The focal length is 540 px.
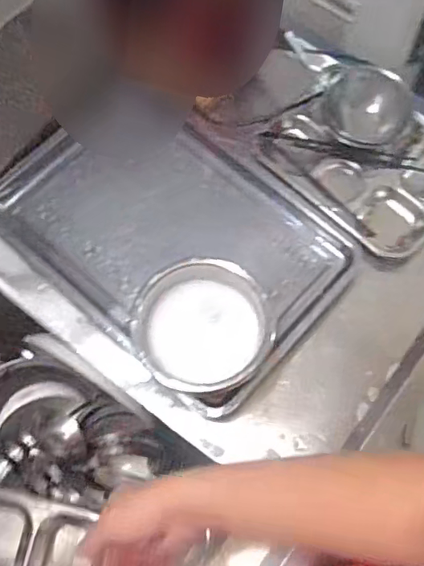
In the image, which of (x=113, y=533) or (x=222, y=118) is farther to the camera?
(x=222, y=118)

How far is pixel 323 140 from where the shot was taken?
825 mm

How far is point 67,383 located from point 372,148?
24.00 inches

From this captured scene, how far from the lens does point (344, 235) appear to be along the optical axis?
772 millimetres

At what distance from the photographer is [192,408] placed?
0.697 m

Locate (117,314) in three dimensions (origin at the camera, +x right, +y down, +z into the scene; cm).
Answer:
(-12.9, 4.5, 75.4)

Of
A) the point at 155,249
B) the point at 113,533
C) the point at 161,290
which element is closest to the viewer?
the point at 113,533

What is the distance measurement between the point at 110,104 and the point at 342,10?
0.460 m

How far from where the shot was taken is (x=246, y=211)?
810 millimetres

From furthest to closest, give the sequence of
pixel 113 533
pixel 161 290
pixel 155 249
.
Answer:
pixel 155 249 → pixel 161 290 → pixel 113 533

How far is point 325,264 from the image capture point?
0.764 meters

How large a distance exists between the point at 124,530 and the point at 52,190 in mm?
511

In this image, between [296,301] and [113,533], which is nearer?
[113,533]

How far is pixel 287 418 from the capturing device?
27.44 inches

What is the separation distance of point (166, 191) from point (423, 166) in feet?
1.297

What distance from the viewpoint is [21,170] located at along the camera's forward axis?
0.830 meters

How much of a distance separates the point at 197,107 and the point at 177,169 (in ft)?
0.369

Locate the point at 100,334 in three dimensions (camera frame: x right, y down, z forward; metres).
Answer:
(-0.152, 0.071, 0.751)

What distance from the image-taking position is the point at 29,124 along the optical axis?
926 mm

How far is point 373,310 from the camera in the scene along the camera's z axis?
0.755 m

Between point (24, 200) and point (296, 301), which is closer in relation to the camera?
point (296, 301)

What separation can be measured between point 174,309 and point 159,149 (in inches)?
10.80

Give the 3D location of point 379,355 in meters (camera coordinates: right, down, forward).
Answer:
(0.231, 0.100, 0.722)
